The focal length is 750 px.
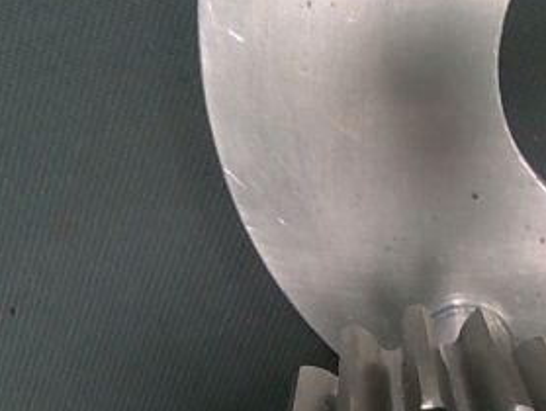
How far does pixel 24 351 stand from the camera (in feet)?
0.468

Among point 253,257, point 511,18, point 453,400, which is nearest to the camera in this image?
point 453,400

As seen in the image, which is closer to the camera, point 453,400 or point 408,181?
point 453,400

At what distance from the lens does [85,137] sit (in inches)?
5.06

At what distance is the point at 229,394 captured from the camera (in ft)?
0.452

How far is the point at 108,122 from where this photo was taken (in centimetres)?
12.7

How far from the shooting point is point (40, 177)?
0.433 ft

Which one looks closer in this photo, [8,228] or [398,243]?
[398,243]

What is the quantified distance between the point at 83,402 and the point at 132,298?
0.025 metres

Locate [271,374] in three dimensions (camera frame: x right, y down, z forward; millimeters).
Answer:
(0, 31, 135)

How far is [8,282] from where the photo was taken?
0.139m

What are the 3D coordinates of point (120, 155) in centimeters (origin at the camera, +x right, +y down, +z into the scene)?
(-2.5, -0.8, 12.8)

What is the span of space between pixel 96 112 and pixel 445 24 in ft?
0.188

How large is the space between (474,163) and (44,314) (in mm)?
81

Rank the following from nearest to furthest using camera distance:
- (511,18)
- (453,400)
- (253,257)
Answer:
(453,400), (511,18), (253,257)

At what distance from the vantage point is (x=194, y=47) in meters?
0.121

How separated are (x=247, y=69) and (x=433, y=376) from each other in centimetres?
5.6

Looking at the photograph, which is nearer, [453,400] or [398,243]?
[453,400]

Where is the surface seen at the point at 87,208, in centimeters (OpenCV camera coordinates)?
(-3.1, 0.1, 13.2)

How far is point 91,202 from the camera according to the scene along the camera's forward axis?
0.132m

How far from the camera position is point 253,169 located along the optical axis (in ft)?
0.384
